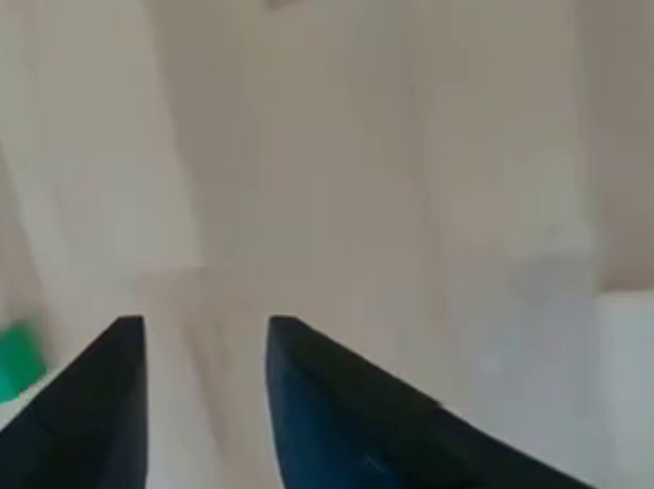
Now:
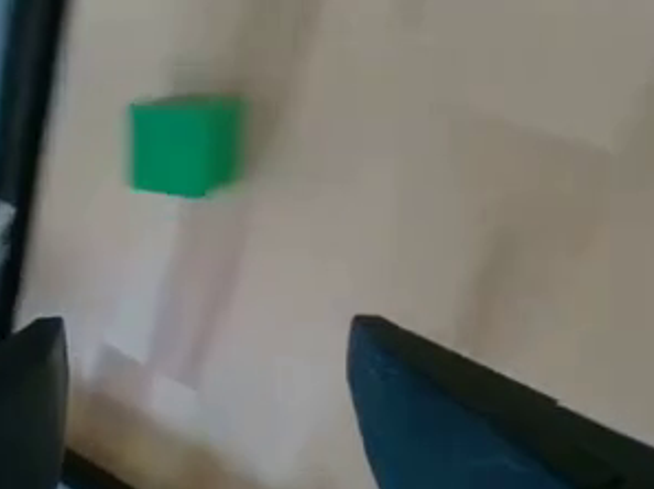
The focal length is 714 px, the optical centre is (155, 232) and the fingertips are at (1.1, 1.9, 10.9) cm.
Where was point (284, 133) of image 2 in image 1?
[53, 335]
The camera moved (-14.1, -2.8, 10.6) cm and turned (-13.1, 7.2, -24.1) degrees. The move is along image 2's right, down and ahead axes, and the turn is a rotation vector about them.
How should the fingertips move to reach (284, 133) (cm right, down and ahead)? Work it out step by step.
Same point in image 1: (53, 335)
Lens distortion: small
Corrected for the turn = (53, 335) rotated by (13.1, -7.2, 24.1) degrees = (-39, 105)
Shift in x = -39 - 284 = -323 px
Pixels from centre = -39 - 155 = -194 px
Depth = (focal length * move right - pixels from centre * move ahead) / shift = (714 * (-14.1) - (-194) * 10.6) / (-323) = (-10067.4 - (-2056.4)) / (-323) = -8011 / (-323) = 24.8 cm
Right of the camera = (x - centre x) * depth / focal length = (284 - 155) * 24.8 / 714 = 4.5 cm
Down from the camera = (y - centre y) * depth / focal length = (133 - 232) * 24.8 / 714 = -3.4 cm
Offset = (right, down, depth) - fingertips = (4.5, -3.4, 24.8) - (1.1, 1.9, 10.9) = (3.4, -5.3, 13.9) cm
Between the fingers? no
